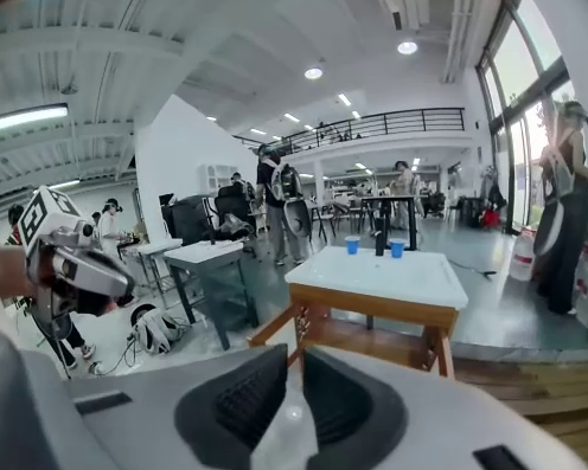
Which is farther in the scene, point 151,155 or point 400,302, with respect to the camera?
point 151,155

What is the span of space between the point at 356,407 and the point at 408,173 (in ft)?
13.225

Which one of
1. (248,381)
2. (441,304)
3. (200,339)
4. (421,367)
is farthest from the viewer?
(200,339)

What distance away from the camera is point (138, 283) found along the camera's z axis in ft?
7.679

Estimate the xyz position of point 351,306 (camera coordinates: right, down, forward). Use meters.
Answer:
(0.192, 0.234, 0.548)

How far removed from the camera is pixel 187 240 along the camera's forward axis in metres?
2.544

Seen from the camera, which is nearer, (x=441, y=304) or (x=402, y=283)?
(x=441, y=304)

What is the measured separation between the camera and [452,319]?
0.374 metres

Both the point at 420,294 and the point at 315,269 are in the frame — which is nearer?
the point at 420,294

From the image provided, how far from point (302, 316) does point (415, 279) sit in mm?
467

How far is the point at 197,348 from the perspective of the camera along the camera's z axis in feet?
4.068

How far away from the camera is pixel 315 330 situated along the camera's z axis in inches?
31.58

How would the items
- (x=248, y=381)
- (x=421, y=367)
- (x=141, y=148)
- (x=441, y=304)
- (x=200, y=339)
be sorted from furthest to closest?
(x=141, y=148) > (x=200, y=339) > (x=421, y=367) > (x=441, y=304) > (x=248, y=381)

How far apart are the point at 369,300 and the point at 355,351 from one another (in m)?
0.325

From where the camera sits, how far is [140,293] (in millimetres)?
2292

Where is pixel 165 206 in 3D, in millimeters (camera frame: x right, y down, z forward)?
(-2050, -497, 2518)

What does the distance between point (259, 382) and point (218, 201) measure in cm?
309.3

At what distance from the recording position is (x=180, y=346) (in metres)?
1.257

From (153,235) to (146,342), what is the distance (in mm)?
1909

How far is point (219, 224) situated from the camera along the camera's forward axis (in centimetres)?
282.1

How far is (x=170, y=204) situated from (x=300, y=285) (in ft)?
9.204

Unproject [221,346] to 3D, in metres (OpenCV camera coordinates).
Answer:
(-0.623, 0.929, 1.274)

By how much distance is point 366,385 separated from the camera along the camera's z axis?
0.176 feet
